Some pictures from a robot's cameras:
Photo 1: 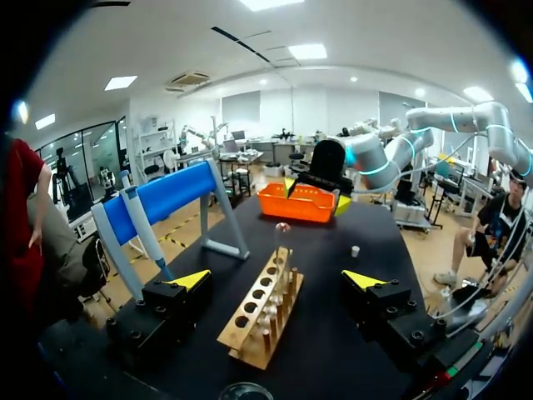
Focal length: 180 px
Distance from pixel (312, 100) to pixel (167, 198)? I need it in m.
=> about 5.33 m
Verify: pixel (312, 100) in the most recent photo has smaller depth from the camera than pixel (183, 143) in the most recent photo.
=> no
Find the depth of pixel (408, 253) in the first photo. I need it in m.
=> about 0.44 m
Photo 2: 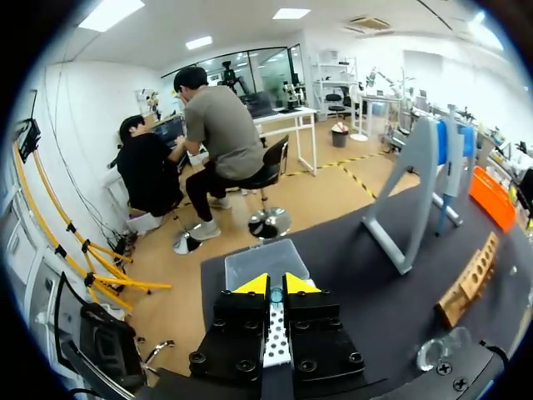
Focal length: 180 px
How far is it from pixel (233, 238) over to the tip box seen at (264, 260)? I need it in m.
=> about 1.18 m
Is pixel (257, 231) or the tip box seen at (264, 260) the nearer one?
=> the tip box seen at (264, 260)
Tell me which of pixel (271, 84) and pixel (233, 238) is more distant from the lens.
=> pixel (271, 84)
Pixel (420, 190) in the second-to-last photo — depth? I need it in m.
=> about 2.18 m
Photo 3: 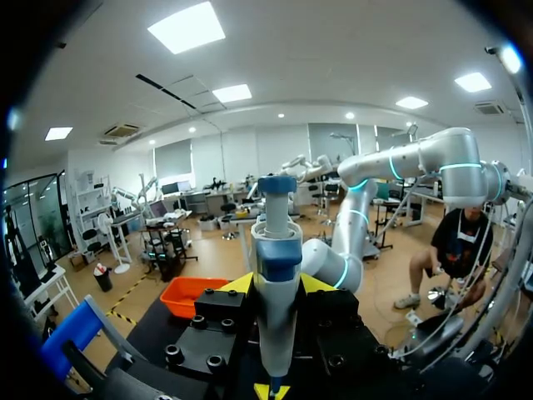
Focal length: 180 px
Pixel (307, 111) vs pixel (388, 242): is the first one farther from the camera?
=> yes
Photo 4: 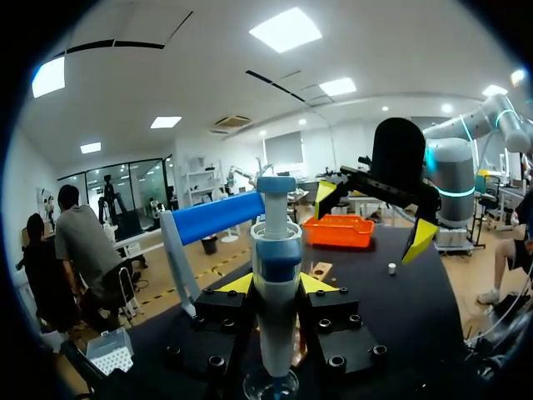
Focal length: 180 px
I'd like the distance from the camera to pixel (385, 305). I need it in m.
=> about 0.31 m
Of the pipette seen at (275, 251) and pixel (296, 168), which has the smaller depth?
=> the pipette seen at (275, 251)
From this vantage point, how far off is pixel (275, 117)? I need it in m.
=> about 4.09 m
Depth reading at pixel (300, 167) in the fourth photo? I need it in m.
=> about 5.86 m
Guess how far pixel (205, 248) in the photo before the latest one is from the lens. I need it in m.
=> about 2.78 m
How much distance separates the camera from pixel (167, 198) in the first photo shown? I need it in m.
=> about 0.28 m
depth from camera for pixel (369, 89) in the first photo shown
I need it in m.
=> about 3.67 m
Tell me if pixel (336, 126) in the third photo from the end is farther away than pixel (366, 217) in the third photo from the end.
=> yes
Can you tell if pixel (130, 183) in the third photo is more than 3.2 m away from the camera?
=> yes
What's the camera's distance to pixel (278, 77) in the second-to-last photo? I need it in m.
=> about 2.14 m
